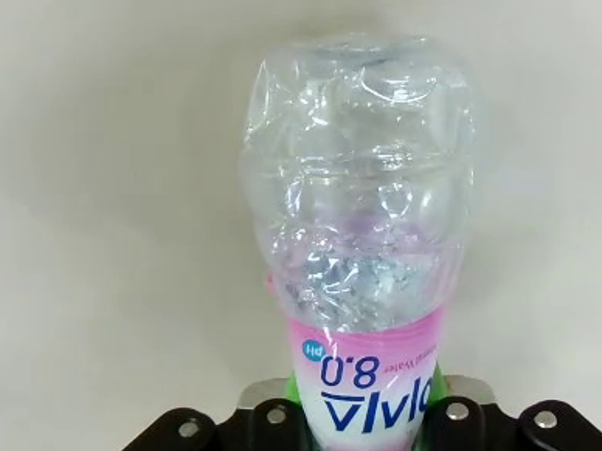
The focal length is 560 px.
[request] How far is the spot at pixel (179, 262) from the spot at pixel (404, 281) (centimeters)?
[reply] 9.2 cm.
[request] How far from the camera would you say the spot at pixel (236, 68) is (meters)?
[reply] 0.144 m.
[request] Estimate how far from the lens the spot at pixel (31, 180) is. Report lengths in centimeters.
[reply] 15.7 cm.
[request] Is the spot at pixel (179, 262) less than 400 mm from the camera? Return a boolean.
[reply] True
